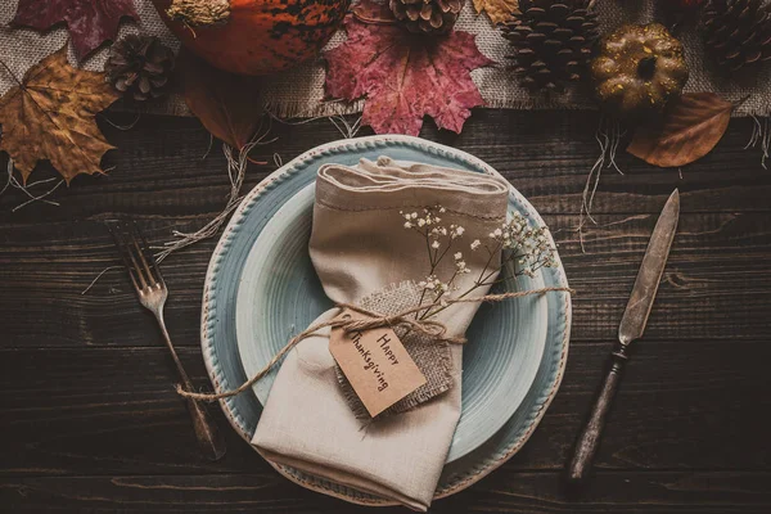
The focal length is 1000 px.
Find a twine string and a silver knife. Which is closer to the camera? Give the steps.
Twine string: at (365, 325), depth ≈ 68.0 cm
Silver knife: at (627, 336), depth ≈ 79.4 cm
Compare the depths: 68.0 < 79.4
Closer to the camera: twine string
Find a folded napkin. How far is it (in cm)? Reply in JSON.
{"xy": [352, 276], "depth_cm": 70.9}
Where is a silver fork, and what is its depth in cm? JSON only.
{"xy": [154, 303], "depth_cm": 79.8}
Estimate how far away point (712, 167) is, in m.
0.817
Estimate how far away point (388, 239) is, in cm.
70.8
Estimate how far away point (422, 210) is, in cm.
68.9
